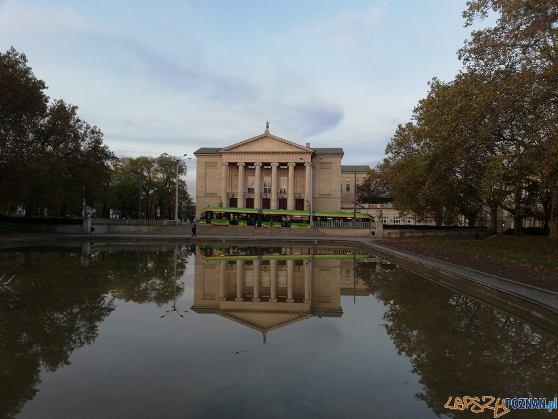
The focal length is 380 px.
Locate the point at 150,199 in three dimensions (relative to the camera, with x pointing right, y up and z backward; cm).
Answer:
(-2488, 196, -7350)

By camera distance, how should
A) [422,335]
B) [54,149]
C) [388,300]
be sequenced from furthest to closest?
[54,149]
[388,300]
[422,335]

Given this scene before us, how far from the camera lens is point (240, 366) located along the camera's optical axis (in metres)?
5.13

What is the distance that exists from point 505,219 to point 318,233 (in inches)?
1793

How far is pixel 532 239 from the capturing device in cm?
2853

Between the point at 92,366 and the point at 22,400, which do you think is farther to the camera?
the point at 92,366

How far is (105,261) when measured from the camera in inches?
712

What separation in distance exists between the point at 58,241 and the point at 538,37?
38.1m

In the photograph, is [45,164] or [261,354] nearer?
[261,354]

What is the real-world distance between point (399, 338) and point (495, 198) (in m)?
29.8

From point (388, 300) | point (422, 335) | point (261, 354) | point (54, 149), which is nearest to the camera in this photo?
point (261, 354)

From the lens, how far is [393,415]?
3922mm

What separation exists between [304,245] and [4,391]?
100 ft

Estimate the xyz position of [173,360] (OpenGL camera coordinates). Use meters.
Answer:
(-1.47, -2.11, -5.32)

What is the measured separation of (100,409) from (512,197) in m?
40.1

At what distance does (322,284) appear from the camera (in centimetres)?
1217

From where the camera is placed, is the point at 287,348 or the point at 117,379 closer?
the point at 117,379

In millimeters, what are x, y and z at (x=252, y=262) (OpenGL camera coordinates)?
(-1244, -2516, -18062)

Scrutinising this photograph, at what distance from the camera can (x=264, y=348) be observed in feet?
19.5

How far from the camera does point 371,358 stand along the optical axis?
5566 millimetres

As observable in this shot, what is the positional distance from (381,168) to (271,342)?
6617 centimetres

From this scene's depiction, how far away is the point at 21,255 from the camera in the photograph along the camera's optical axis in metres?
21.0

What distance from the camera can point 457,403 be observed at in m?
4.27
